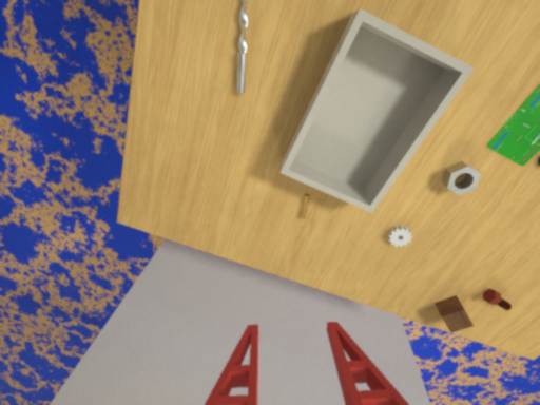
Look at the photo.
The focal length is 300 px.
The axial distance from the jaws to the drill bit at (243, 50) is 24.9 cm.
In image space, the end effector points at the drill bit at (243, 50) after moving up.
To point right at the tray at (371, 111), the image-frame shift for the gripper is up.
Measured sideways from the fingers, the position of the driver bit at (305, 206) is 4.3 cm right.
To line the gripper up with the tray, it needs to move 10.9 cm right.
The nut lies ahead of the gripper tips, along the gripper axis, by 23.9 cm.
